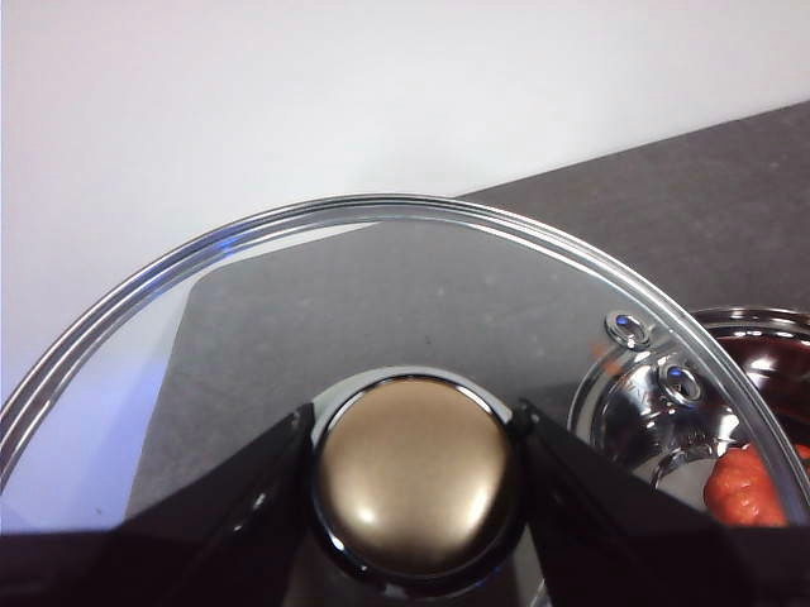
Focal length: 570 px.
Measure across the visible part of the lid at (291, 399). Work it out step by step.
True size ≈ 22.1 cm
Endpoints: (9, 399), (761, 399)
Size in pixels = 761 − 9 = 752 px
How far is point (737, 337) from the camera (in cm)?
42.0
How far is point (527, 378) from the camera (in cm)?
56.0
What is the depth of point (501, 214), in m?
0.199
